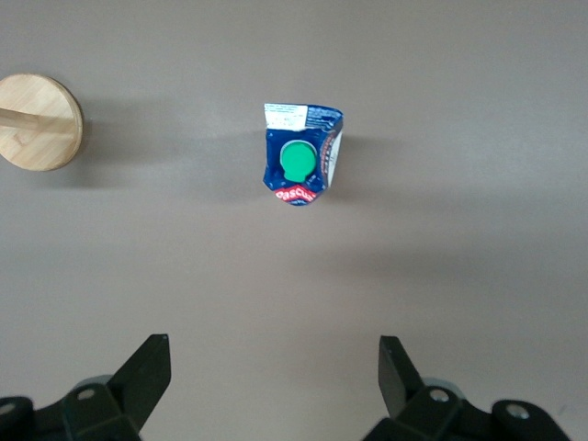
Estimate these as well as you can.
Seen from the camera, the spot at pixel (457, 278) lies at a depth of 0.517 m.
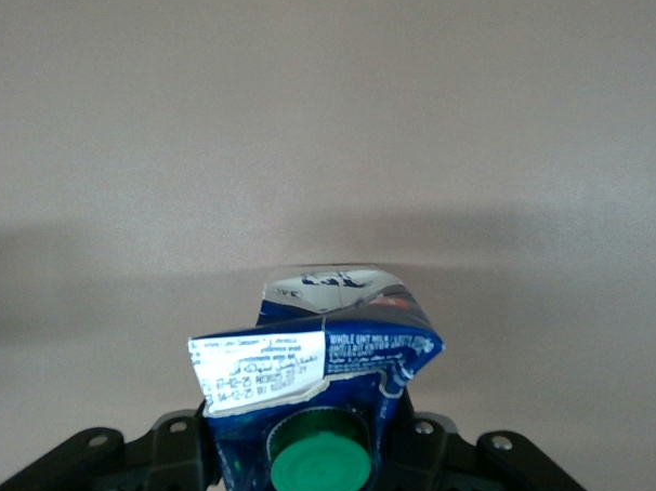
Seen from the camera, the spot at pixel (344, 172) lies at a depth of 0.298 m.
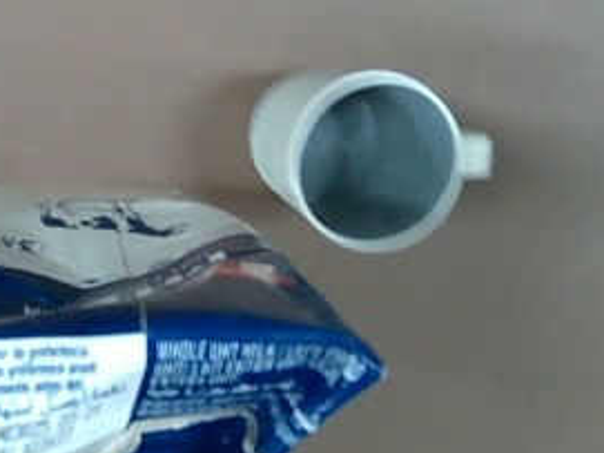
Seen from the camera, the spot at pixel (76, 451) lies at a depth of 0.107 m.
